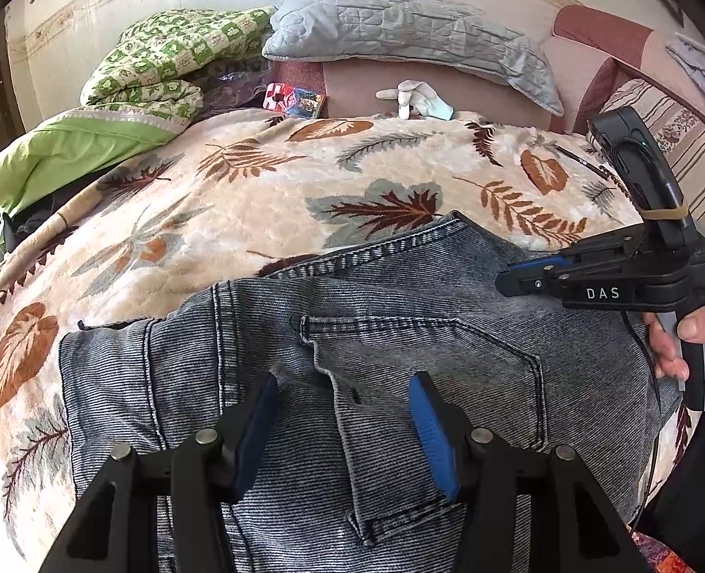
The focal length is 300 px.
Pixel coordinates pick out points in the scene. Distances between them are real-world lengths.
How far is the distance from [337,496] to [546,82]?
81.6 cm

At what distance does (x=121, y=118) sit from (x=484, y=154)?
0.585 m

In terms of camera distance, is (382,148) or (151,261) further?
(382,148)

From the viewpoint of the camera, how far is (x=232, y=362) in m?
0.131

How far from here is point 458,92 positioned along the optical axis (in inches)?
21.44

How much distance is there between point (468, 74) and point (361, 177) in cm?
46.2

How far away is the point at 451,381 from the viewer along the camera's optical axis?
0.142m

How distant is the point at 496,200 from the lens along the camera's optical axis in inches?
12.79

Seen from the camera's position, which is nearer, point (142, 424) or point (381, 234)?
point (142, 424)

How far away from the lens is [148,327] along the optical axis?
128mm

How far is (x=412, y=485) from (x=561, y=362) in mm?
126

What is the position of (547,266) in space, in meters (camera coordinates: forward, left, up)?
(0.175, -0.134, 0.016)

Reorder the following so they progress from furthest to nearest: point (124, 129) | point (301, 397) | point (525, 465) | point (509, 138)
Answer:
point (509, 138) → point (124, 129) → point (301, 397) → point (525, 465)

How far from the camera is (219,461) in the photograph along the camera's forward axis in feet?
0.211

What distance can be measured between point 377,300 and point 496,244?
0.116 meters

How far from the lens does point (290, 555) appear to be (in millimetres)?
77

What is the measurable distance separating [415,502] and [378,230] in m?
0.219

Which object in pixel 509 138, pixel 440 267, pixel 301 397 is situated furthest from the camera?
pixel 509 138

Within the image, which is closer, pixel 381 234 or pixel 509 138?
pixel 381 234

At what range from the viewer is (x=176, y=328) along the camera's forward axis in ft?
0.420

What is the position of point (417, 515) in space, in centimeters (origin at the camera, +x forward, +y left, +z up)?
(8.7, -2.5, -8.5)

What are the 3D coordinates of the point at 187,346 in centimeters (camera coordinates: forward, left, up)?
(12.7, 7.9, -2.8)

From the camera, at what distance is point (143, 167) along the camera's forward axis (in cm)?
36.9
